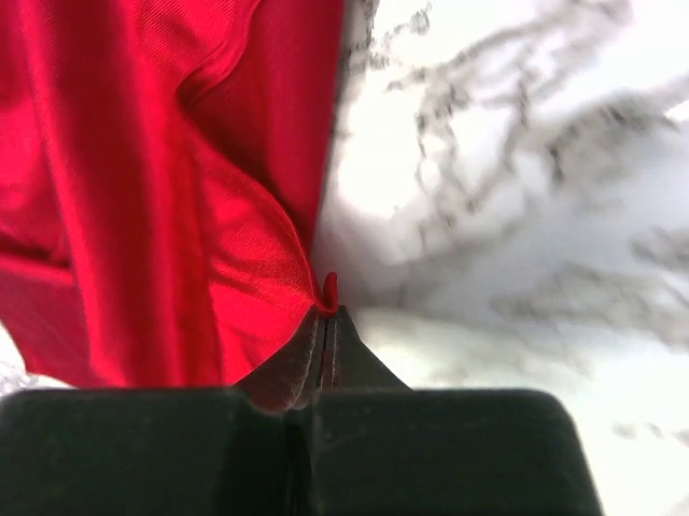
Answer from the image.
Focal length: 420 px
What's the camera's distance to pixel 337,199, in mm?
The camera is 135 mm from pixel 337,199.
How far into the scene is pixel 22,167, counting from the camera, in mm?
179 mm.
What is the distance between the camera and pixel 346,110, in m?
About 0.118 m.
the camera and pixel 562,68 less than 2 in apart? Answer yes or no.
No
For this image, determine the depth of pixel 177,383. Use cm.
It's about 20.6 cm away.
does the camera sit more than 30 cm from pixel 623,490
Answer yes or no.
No
